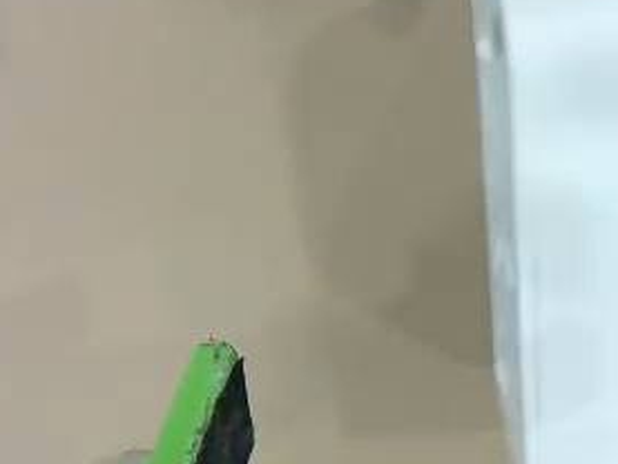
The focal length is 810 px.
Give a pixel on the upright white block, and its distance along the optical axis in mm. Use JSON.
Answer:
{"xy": [610, 215], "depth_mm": 154}

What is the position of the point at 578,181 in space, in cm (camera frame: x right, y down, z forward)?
(5.3, -1.0, 15.3)

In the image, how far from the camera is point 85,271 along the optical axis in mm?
252

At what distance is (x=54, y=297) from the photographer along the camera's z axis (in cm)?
25.7

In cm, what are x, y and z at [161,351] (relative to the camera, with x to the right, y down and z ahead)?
(-4.8, 3.9, 26.0)

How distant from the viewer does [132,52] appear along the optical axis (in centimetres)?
22.3

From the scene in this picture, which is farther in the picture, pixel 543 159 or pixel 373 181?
pixel 373 181

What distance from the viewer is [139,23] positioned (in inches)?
8.63

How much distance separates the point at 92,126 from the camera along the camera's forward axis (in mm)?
233

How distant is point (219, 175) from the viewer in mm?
234

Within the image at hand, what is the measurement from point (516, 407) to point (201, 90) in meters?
0.120

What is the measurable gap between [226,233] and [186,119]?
3.6cm

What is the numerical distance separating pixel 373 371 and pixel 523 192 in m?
0.115

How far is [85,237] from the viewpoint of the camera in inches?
9.72

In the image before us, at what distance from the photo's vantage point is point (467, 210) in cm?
23.1

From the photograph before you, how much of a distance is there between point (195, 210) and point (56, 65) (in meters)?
0.059

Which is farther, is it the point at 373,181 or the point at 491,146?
the point at 373,181

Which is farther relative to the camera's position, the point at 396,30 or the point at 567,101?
the point at 396,30
